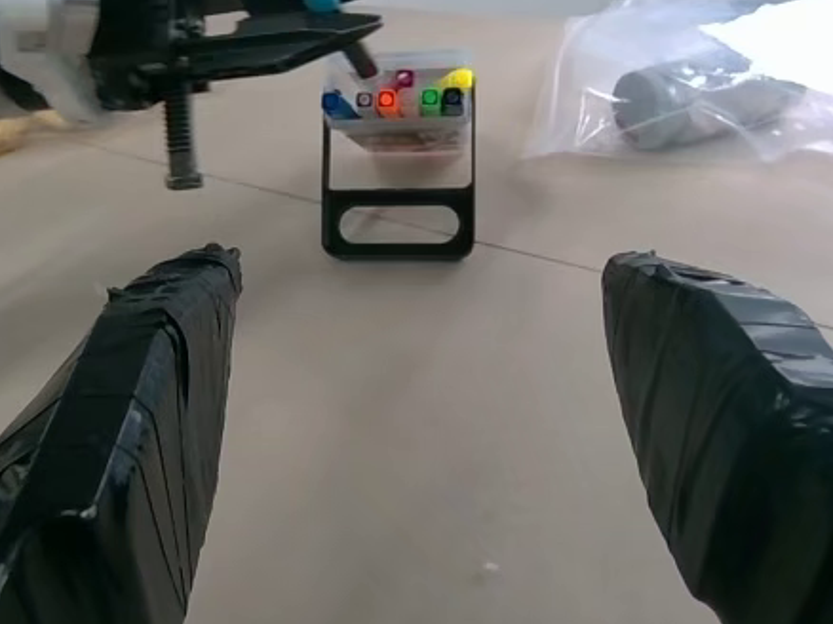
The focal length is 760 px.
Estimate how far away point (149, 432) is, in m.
0.063
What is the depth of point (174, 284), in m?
0.082
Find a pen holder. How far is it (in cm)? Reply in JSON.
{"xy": [398, 137], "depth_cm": 39.1}
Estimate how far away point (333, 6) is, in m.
0.290
